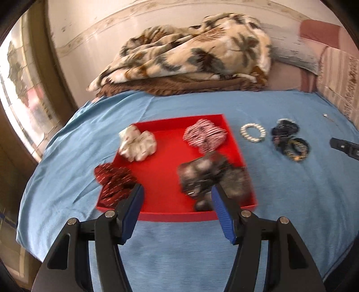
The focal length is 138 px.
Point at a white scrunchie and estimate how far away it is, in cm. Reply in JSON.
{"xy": [137, 143], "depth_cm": 27.7}
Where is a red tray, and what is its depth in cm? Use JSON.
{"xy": [166, 171], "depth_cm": 25.6}
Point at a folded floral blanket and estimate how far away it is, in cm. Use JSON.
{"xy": [193, 53], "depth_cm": 42.7}
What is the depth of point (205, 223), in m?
0.18
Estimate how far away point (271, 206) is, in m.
0.17
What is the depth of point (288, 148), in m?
0.25
